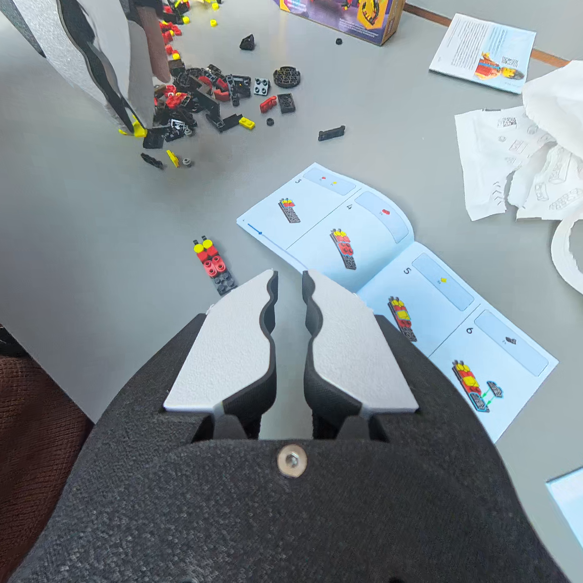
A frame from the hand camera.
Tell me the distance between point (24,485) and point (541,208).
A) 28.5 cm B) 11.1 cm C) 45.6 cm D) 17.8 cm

C

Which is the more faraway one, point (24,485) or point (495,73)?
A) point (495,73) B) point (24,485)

A

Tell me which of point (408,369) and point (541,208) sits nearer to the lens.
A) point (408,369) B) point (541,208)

A

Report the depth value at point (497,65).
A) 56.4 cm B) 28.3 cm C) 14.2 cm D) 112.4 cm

B

